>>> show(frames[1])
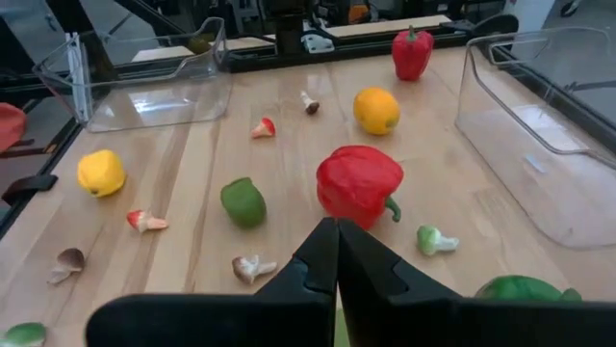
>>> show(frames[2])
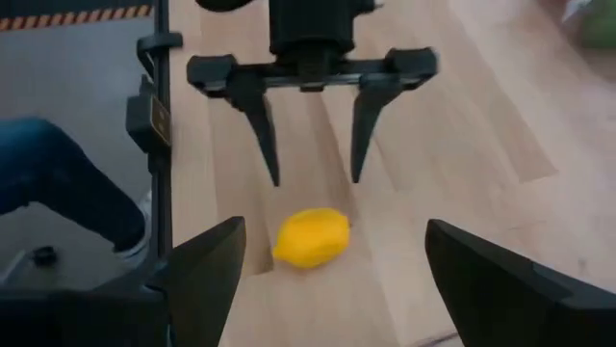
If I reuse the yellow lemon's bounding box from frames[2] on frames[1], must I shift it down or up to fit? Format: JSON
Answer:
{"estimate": "up"}
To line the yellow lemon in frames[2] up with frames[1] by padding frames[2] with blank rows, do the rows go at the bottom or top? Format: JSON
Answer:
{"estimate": "bottom"}
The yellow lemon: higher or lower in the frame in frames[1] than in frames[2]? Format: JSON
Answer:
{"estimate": "higher"}
